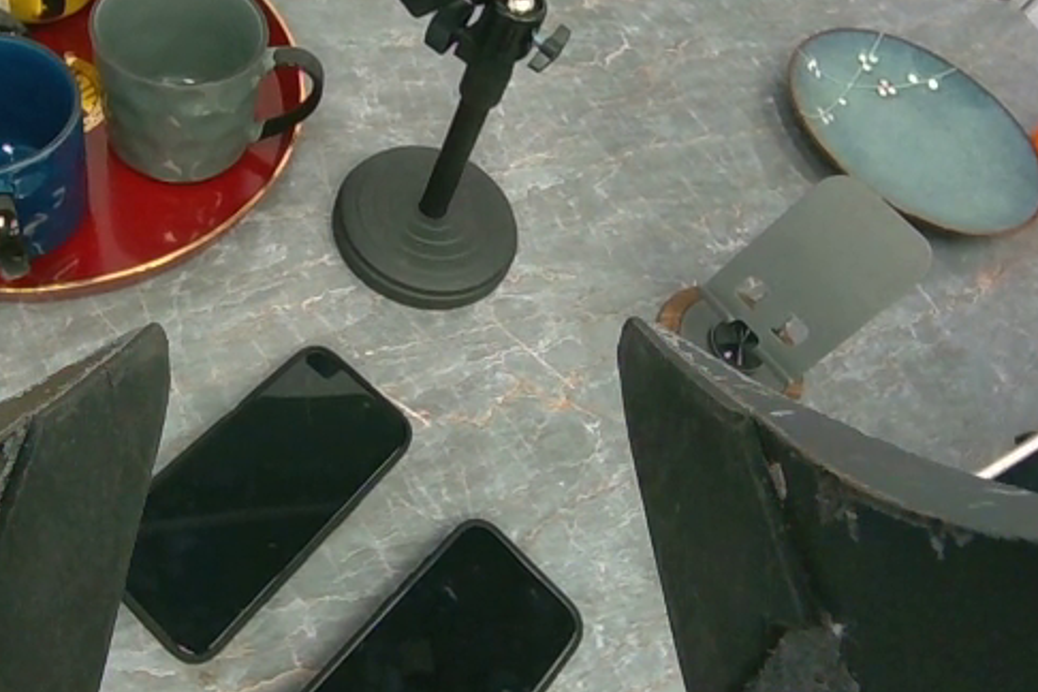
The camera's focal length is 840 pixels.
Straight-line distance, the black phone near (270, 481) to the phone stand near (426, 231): 16.7 centimetres.
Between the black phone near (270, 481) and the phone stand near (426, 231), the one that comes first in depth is the black phone.
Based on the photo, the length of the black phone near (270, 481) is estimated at 15.0 centimetres.
